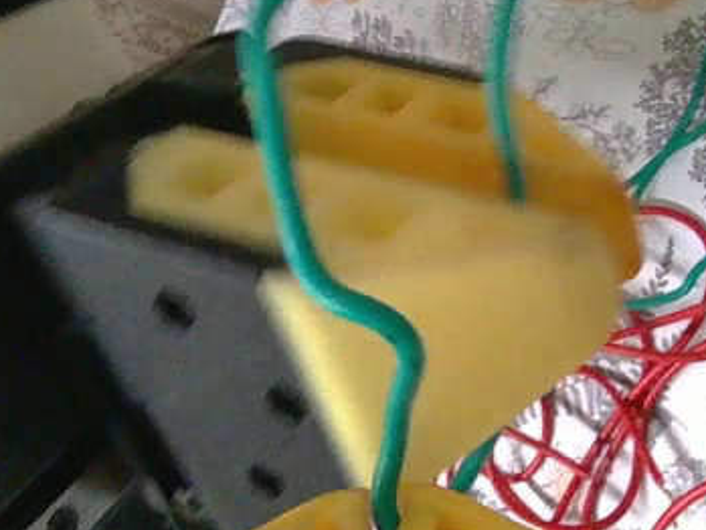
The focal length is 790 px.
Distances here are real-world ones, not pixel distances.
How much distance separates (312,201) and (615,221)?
39 millimetres

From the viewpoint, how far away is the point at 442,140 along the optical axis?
11.0 cm

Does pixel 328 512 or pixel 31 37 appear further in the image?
pixel 31 37

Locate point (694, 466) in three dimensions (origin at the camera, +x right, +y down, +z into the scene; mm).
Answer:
(106, 62, 243)

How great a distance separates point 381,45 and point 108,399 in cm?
33.4

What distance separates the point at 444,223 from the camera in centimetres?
9.1

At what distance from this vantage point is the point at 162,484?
13.6 centimetres

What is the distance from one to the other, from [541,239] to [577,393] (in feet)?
0.685

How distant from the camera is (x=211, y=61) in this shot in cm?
13.8

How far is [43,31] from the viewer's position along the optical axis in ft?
0.445

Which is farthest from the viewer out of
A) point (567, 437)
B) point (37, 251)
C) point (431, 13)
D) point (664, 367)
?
point (431, 13)

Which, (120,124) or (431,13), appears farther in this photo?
(431,13)

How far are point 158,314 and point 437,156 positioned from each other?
0.141 ft

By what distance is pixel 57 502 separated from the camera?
131 mm

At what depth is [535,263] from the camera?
3.45 inches

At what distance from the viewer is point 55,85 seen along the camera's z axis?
13.7cm

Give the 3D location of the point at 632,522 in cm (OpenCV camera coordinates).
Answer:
(9.1, 8.4, 25.7)

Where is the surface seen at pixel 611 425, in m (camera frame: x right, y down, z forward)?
(0.087, 0.054, 0.266)

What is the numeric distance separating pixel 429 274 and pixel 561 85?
0.253m

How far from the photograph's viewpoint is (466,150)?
0.108 metres

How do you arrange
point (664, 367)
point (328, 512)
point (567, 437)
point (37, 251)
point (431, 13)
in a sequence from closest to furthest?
1. point (328, 512)
2. point (37, 251)
3. point (664, 367)
4. point (567, 437)
5. point (431, 13)

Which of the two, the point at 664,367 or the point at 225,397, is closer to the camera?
the point at 225,397

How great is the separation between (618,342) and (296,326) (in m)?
0.211
